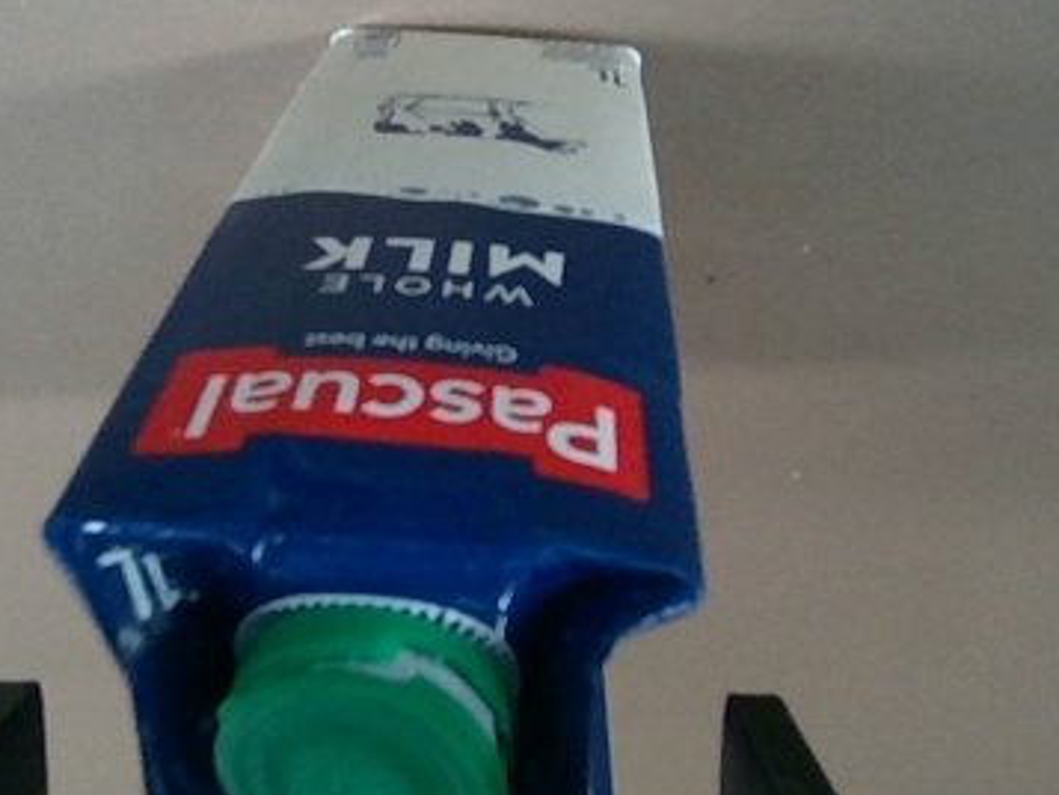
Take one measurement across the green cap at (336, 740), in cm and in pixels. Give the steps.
Actual span ≈ 2.9 cm
Opposite edges: (220, 710), (507, 785)
Span in pixels = sqrt((507 - 220)^2 + (785 - 710)^2) = 297 px
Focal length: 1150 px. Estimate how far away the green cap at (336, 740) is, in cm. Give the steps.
Distance from the camera = focal length * actual span / span in pixels = 1150 * 2.9 / 297 = 11.2 cm
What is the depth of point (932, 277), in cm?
30.2
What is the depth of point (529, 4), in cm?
27.4
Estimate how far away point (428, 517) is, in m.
0.12
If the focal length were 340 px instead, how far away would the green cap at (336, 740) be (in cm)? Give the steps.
Distance from the camera = focal length * actual span / span in pixels = 340 * 2.9 / 297 = 3.3 cm
